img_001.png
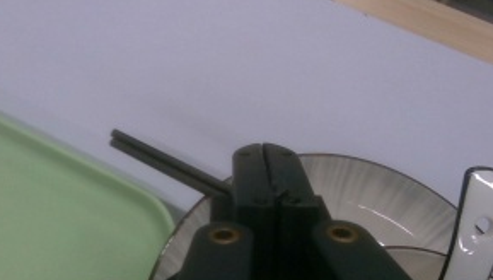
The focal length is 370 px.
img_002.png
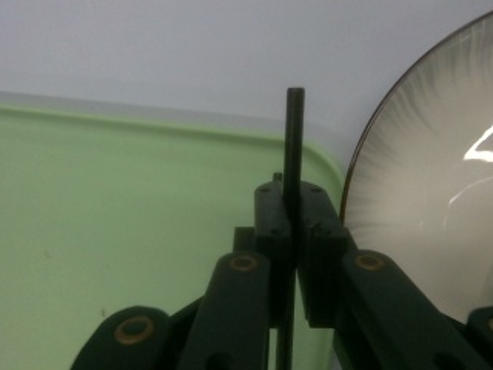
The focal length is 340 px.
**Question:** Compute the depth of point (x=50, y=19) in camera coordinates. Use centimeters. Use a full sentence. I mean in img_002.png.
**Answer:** Relative to the camera, point (x=50, y=19) sits at a depth of 20.8cm.

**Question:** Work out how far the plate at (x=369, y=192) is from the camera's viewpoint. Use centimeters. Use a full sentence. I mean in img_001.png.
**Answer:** The depth of the plate at (x=369, y=192) is 19.5cm.

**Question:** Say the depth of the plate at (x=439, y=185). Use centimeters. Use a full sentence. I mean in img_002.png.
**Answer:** The estimated depth of the plate at (x=439, y=185) from the camera is 14.2cm.

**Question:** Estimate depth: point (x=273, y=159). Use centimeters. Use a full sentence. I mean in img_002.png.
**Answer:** Point (x=273, y=159) is at a depth of 16.5cm.

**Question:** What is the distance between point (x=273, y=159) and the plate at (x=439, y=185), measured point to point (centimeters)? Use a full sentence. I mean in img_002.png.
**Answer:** The distance from point (x=273, y=159) to the plate at (x=439, y=185) is 7.5cm.

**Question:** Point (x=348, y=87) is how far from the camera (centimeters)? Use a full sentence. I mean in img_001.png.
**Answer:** Relative to the camera, point (x=348, y=87) sits at a depth of 26.7cm.

